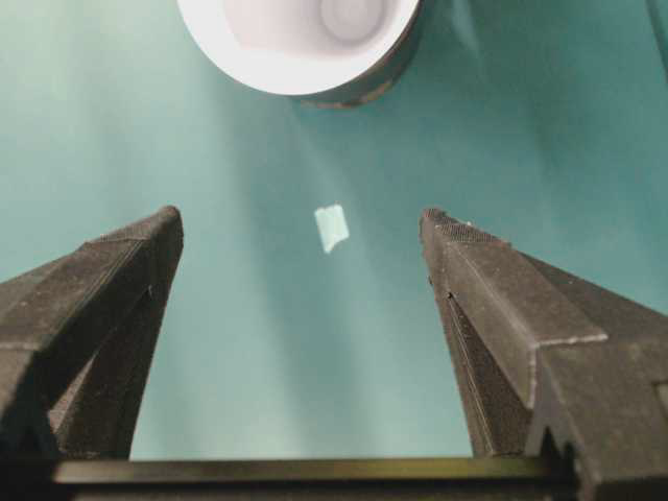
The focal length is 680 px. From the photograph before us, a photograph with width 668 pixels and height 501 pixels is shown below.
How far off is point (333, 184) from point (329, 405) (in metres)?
0.099

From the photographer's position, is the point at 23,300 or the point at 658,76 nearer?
the point at 23,300

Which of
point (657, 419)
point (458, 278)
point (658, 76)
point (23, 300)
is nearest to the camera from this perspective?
point (657, 419)

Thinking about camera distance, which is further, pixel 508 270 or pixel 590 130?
pixel 590 130

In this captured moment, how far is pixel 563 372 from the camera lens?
0.081m

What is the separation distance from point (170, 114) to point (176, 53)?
0.027 metres

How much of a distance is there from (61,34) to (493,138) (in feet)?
0.651

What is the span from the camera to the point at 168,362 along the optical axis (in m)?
0.313

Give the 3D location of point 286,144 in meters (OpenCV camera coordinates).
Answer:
(-0.019, -0.051, 0.298)

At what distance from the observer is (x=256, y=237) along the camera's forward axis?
0.303 meters

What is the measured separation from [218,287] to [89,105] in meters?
0.101

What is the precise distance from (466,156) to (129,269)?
202 mm

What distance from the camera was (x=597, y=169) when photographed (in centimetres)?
28.2

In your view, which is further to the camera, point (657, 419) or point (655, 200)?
point (655, 200)

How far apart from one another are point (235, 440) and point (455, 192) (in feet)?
0.492

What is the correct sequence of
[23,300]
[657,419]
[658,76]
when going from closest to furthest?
[657,419] < [23,300] < [658,76]

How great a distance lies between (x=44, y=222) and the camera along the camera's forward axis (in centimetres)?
31.5

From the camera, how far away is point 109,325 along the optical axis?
106 millimetres

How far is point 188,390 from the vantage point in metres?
0.313

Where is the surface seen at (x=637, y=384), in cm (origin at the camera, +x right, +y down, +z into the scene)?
(3.6, 1.4, 7.8)

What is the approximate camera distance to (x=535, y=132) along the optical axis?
28.4 centimetres

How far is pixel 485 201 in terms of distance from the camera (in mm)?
289

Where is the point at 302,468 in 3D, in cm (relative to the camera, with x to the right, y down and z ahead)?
(-0.3, 2.3, 7.5)
